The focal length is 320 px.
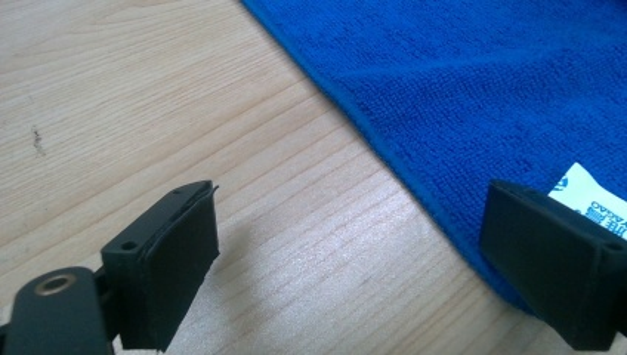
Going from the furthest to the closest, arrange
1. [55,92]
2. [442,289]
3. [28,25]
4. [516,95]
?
[28,25] > [55,92] > [516,95] > [442,289]

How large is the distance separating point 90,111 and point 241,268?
10.2 cm

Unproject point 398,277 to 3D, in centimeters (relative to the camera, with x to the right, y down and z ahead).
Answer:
(2.7, 3.1, 10.1)

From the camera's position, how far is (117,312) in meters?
0.061

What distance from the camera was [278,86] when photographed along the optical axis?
0.460ft

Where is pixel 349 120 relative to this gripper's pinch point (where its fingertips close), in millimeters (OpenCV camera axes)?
(5, -30, 16)

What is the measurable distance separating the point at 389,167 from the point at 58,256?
0.399ft

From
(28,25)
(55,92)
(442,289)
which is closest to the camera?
(442,289)

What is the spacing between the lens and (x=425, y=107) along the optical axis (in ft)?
0.415

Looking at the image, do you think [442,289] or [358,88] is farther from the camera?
[358,88]

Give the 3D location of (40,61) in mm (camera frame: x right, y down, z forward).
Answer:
(-136, -58, 159)

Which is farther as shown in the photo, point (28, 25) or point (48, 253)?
point (28, 25)

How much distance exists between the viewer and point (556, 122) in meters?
0.121

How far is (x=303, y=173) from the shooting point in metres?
0.120

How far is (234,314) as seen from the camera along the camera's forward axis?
0.099 metres

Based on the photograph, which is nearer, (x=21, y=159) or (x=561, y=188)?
(x=561, y=188)

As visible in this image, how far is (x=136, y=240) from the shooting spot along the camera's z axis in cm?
6.3

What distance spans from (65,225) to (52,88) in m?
0.075

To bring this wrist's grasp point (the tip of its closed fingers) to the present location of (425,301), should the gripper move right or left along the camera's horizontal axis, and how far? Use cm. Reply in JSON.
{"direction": "right", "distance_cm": 2.4}

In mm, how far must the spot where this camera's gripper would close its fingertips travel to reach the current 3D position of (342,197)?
1

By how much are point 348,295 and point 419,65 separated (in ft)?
0.318

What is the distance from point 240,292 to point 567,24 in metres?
0.178

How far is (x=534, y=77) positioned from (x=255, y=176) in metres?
0.118

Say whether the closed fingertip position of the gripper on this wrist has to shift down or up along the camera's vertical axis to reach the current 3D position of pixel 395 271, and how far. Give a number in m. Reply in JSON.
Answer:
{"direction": "down", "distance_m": 0.022}

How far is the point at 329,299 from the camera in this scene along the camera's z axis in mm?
99

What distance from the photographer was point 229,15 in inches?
6.50

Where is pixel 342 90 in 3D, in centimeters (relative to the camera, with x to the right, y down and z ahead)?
(1.2, -3.6, 13.2)
